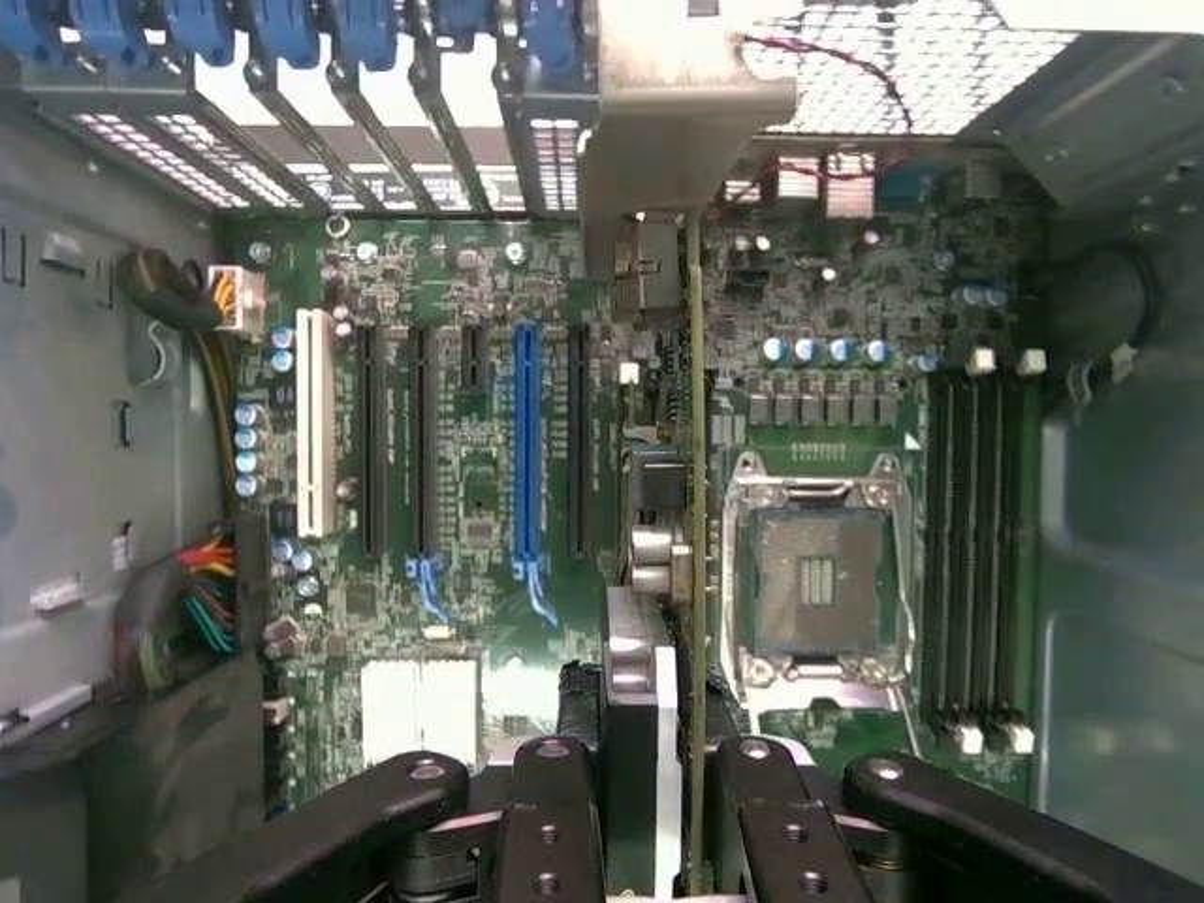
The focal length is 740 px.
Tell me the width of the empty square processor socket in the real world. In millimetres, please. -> 76
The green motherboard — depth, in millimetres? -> 290
